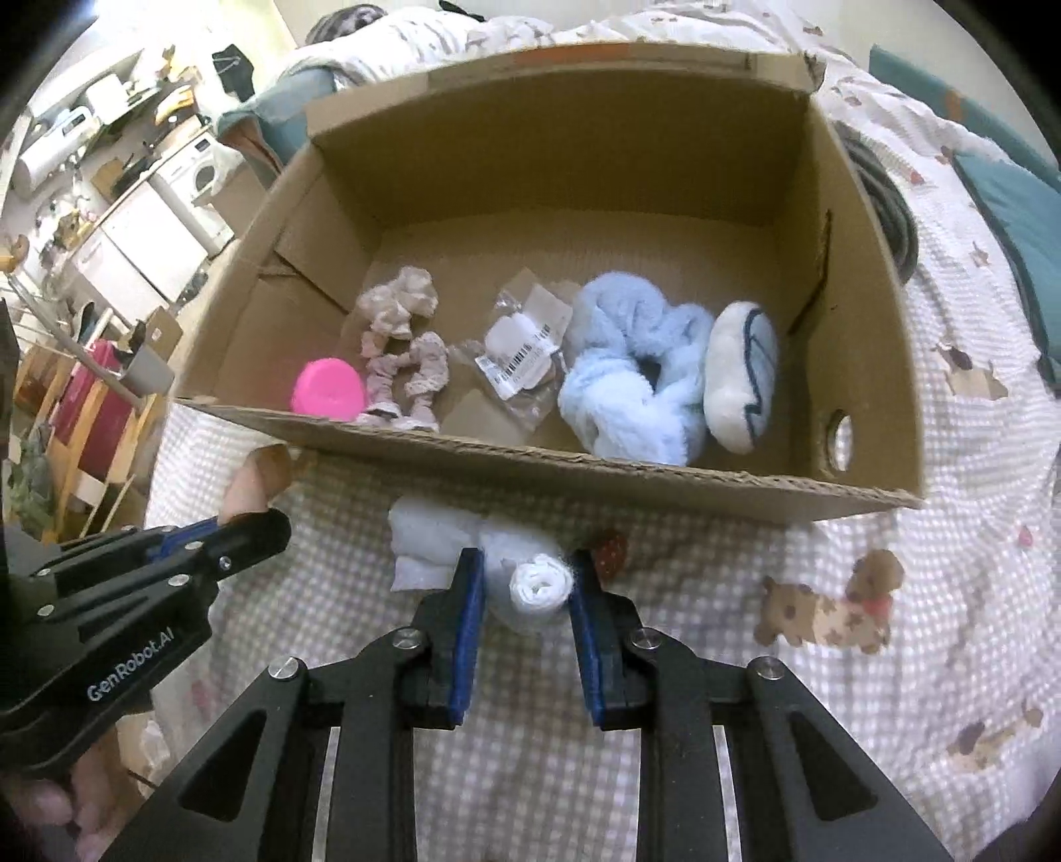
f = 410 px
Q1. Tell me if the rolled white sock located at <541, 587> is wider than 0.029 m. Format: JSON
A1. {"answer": false}

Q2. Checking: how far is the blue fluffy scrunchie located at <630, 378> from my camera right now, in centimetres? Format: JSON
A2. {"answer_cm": 15.1}

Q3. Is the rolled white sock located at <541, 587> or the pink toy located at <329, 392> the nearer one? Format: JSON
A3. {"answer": "rolled white sock"}

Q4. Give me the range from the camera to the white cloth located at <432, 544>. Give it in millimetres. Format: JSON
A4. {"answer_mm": 129}

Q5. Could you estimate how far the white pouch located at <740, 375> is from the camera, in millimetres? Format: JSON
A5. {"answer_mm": 135}

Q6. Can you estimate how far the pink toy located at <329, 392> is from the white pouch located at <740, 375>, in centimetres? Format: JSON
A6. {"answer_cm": 19.7}

